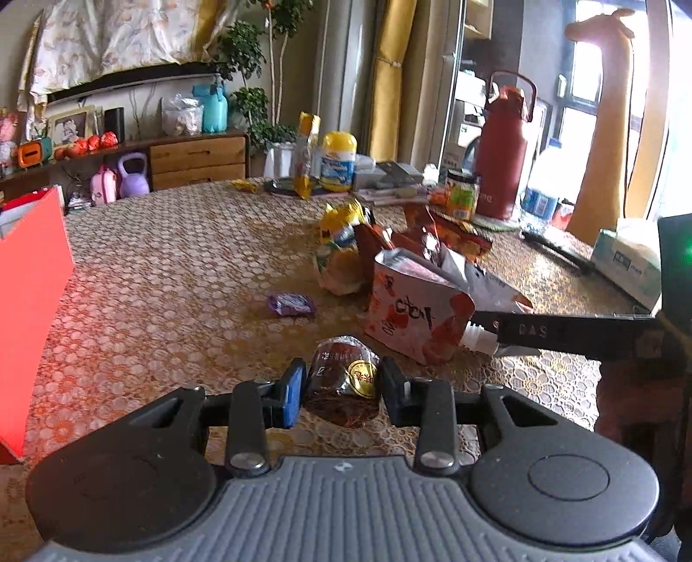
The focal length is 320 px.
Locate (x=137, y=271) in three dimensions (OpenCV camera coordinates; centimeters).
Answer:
(-22.5, -1.9, 30.3)

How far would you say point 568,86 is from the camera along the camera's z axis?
1.747 meters

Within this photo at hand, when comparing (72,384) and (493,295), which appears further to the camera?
(493,295)

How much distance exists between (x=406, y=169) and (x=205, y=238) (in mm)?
436

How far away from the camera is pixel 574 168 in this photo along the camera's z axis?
6.468 feet

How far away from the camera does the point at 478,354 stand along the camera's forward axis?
24.5 cm

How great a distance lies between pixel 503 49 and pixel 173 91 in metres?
2.156

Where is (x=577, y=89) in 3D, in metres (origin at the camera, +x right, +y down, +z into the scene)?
(1.869, -1.597, 1.712)

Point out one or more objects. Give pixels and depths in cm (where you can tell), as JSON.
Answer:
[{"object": "gold seal", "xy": [363, 379], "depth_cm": 12.6}, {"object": "yellow bag", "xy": [341, 217], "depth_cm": 36.3}, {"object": "red box", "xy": [30, 298]}, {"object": "small purple candy", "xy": [290, 304], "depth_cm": 26.4}, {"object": "tissue box", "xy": [627, 262]}]

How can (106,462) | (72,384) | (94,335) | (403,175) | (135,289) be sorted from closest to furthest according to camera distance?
(106,462) → (72,384) → (94,335) → (135,289) → (403,175)

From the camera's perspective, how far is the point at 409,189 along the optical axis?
59.1 centimetres

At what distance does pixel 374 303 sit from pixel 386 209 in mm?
337

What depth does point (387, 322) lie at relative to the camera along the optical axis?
0.767 feet

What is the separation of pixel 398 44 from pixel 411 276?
1.638m

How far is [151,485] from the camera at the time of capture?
0.156 feet

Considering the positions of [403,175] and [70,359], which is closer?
[70,359]

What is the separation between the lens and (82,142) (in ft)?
3.603

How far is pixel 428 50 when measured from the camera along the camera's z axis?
1.236m
